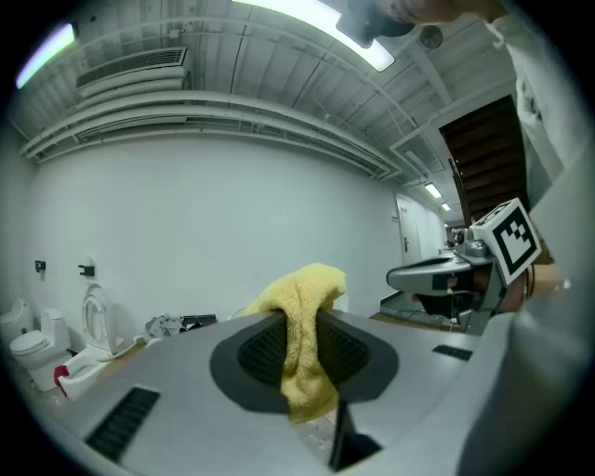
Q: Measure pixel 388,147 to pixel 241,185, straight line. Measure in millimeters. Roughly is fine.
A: Looks like 2212 millimetres.
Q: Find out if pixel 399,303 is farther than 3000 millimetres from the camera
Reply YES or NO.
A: NO.
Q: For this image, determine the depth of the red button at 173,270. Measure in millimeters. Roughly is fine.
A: I don't see a red button.
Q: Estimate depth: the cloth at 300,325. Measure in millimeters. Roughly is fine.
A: 73 millimetres, roughly.
